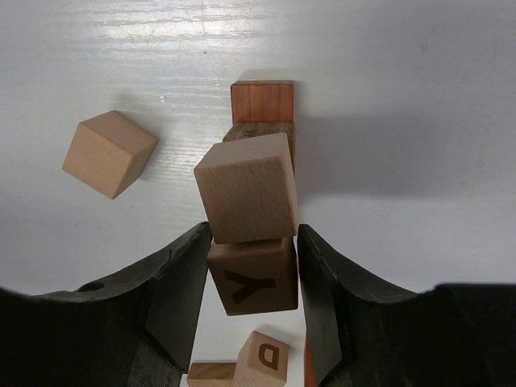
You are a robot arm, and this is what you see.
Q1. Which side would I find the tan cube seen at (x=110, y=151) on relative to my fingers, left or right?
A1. left

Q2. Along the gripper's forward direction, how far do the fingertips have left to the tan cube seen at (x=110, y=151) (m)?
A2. 0.031 m

